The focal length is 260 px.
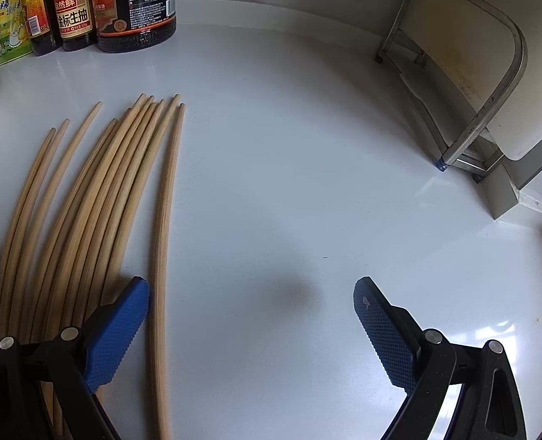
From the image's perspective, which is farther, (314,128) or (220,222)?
(314,128)

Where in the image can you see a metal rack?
[466, 97]

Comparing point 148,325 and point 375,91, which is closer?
point 148,325

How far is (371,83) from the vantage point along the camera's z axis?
262 mm

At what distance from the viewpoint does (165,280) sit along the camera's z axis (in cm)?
11.7

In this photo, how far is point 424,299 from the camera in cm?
14.2

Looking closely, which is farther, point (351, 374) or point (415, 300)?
point (415, 300)

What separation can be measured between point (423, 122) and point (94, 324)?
0.337 metres

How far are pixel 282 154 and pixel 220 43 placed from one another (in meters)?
0.185

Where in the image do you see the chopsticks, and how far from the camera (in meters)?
[95,214], 0.118 meters

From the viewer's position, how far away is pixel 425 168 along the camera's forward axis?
0.206m

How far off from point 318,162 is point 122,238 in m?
0.135

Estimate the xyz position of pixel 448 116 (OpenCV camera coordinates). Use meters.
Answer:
(0.210, -0.117, 0.228)

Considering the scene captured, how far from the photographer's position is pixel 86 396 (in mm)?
39

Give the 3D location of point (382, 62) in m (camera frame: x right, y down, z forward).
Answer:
(0.176, -0.237, 0.311)

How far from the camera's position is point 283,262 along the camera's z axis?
0.135 meters

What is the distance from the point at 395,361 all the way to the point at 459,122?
292 millimetres

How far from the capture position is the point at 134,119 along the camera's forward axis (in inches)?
6.09

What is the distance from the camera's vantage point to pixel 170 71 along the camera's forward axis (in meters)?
0.198
